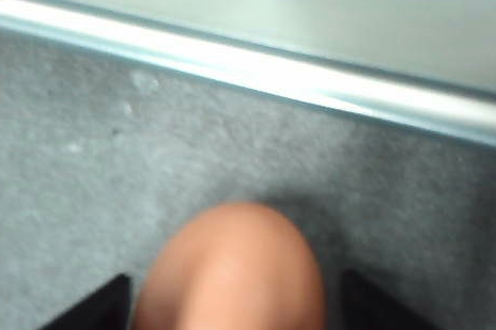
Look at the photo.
Quick sanity check: is the egg seen at (229,323) closer than 80 mm to the end effector tips? Write 1 for yes and 0 for no. 1
